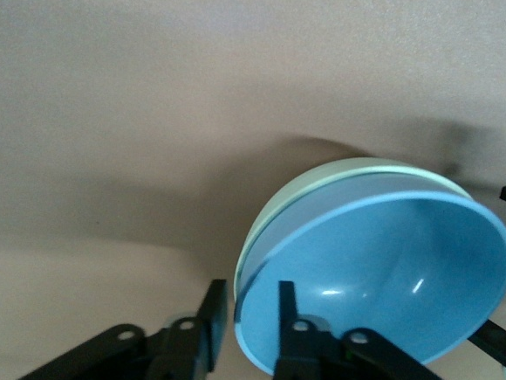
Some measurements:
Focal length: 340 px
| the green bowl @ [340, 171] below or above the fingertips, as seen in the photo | above |
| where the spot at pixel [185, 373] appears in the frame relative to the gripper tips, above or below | below |
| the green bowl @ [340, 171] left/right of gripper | right |
